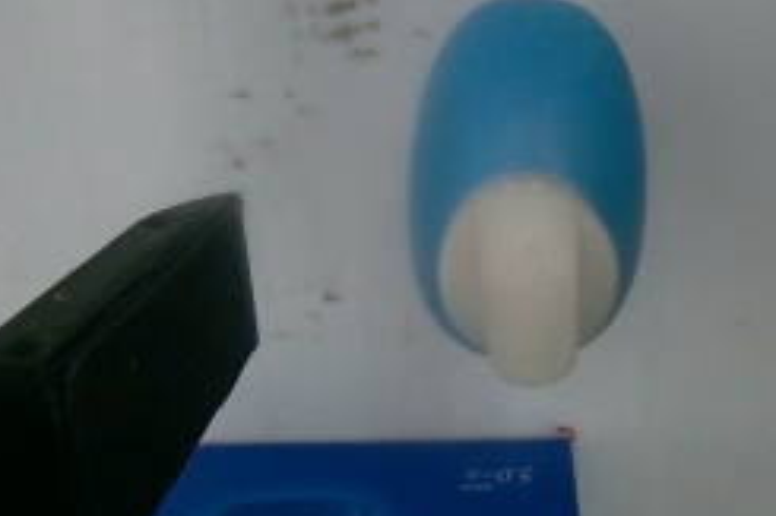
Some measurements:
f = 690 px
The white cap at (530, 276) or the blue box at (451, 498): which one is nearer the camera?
The white cap.
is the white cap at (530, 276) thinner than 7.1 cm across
Yes.
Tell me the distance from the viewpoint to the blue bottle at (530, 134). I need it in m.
0.137 m.
